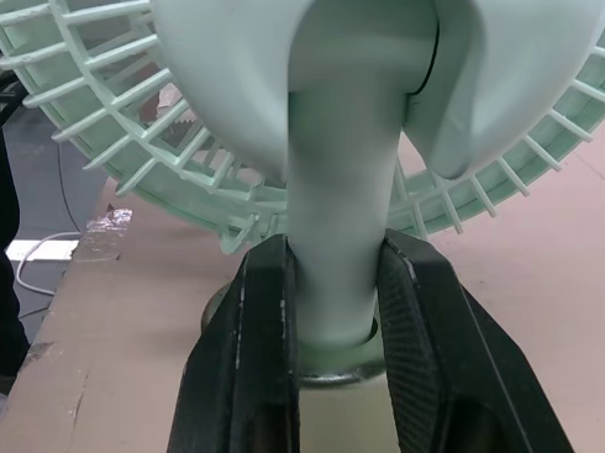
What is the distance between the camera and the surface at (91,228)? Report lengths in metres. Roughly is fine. Looks like 0.28 m.
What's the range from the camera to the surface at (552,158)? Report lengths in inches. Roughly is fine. It's roughly 4 in from the lens.
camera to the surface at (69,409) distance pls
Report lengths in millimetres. It's roughly 187 mm from the lens.
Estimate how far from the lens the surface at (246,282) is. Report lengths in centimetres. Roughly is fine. Depth: 7 cm.
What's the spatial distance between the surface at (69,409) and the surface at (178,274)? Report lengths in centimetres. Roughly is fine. Around 8 cm, point to point.
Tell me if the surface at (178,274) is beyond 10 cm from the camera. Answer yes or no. Yes.
